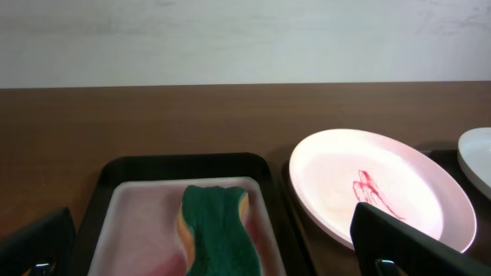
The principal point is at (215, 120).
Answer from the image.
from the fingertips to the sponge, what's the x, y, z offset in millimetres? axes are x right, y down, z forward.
(3, 71, 145)
